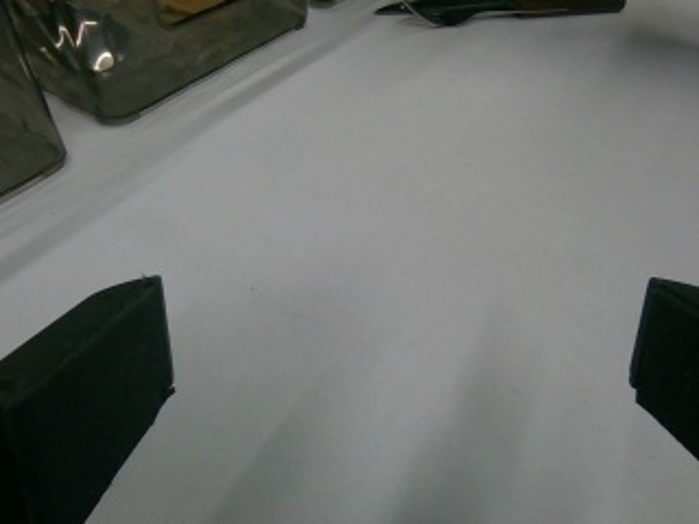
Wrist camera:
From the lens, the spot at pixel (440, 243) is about 18.3 cm away.
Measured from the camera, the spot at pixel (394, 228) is 18.6 cm away.
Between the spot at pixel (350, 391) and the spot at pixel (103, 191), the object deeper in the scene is the spot at pixel (103, 191).
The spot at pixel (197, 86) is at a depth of 23.6 cm.
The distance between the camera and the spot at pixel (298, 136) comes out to 21.8 cm.
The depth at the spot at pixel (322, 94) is 24.3 cm.
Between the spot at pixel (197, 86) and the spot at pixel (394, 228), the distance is 12.9 cm.
